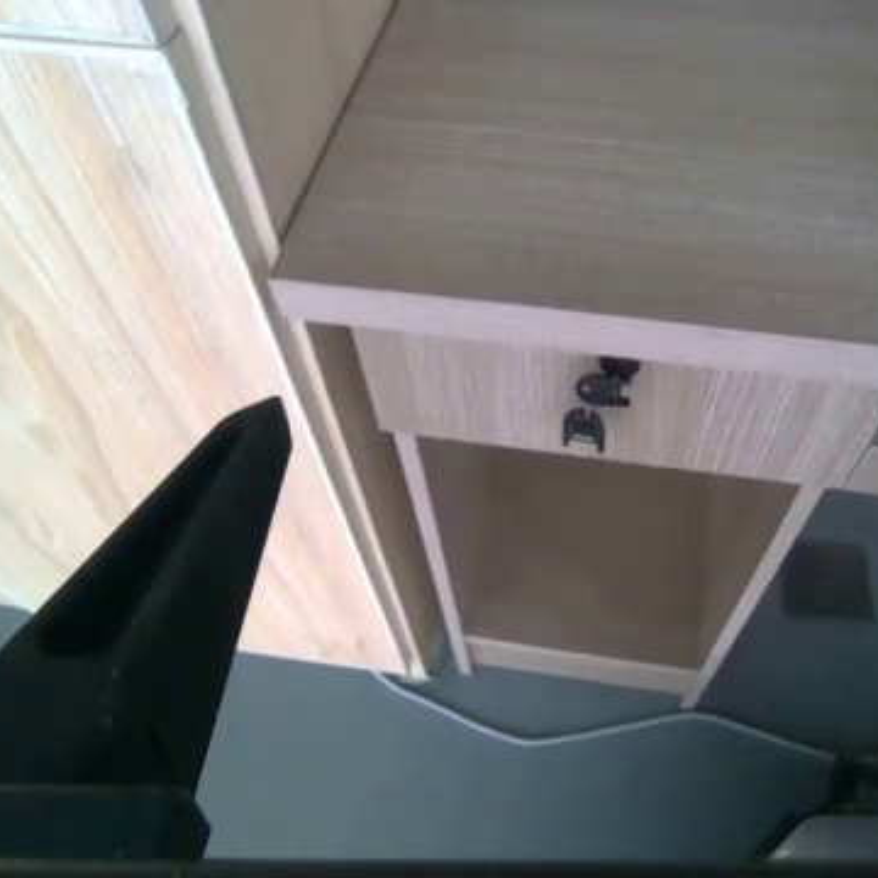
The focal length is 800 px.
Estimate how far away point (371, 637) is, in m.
0.772
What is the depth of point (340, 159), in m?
0.405
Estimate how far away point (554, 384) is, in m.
0.410
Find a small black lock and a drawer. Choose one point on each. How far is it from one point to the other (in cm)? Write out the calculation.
Small black lock: at (584, 425), depth: about 40.9 cm
Drawer: at (725, 423), depth: about 42.2 cm
Gap in the image plane: about 7.6 cm
Depth gap = 42.2 - 40.9 = 1.3 cm
Distance = sqrt(gap in the image plane^2 + depth gap^2) = sqrt(7.6^2 + 1.3^2) = 7.7 cm
